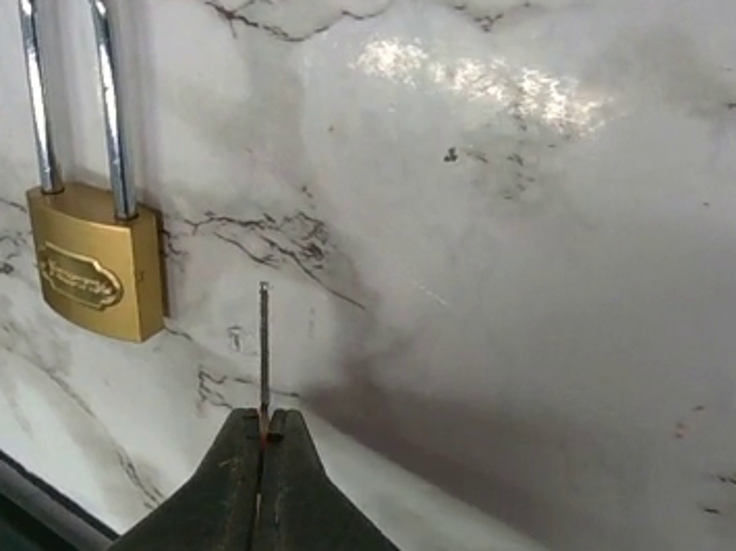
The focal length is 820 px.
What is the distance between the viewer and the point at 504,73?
0.368 ft

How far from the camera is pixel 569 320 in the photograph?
121mm

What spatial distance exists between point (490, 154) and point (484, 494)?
6.1 centimetres

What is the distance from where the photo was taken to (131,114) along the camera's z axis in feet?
0.50

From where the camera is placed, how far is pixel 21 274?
7.53 inches

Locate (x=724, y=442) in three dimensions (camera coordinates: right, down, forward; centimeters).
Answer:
(4.9, 2.3, 11.6)

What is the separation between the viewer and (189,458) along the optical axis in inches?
7.27

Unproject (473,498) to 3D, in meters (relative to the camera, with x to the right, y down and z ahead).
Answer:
(0.019, 0.039, 0.144)

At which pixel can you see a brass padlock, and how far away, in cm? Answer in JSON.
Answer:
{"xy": [96, 247], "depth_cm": 15.4}

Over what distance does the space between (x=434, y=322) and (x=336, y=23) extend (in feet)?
0.16

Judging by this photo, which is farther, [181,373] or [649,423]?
[181,373]

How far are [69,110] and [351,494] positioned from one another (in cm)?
9.5

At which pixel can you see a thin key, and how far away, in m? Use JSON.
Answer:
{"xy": [262, 351], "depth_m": 0.155}

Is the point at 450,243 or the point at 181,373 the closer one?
the point at 450,243

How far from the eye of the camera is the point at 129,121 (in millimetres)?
152

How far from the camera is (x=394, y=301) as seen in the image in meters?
0.14

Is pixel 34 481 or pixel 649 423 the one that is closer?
pixel 649 423

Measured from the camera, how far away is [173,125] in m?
0.15
